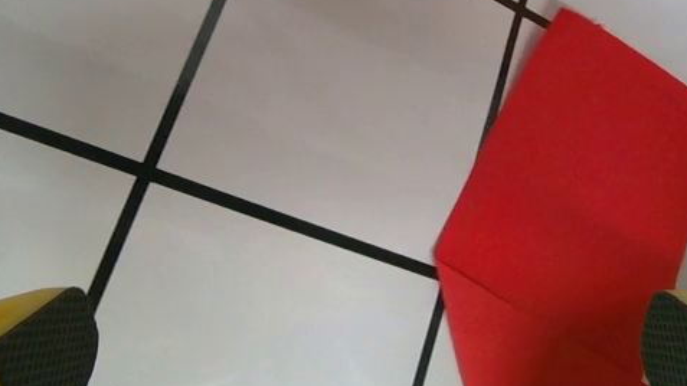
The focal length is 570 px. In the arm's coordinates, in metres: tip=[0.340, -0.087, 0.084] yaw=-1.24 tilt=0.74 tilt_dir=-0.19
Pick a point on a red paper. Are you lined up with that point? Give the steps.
Red paper: at (569, 226)
Where the gripper would land if it went straight down: (257, 267)
Offset right in the image ≈ 0.113 m
Offset up in the image ≈ 0.010 m
Image right, in the arm's axes = (cos(yaw), sin(yaw)) = (cos(-1.24), sin(-1.24)) = (0.325, -0.946)
Image up, in the arm's axes = (-sin(yaw), cos(yaw)) = (0.946, 0.325)
Move = offset right × image right + offset up × image up = 0.113 × (0.325, -0.946) + 0.010 × (0.946, 0.325) = (0.046, -0.104) m
New position = tip + move = (0.340, -0.087) + (0.046, -0.104) = (0.386, -0.191) m
Length of the move = √(0.046² + (-0.104)²) = 0.114 m
Lined up (within 0.02 m)? 0.114 ≥ 0.02, so no
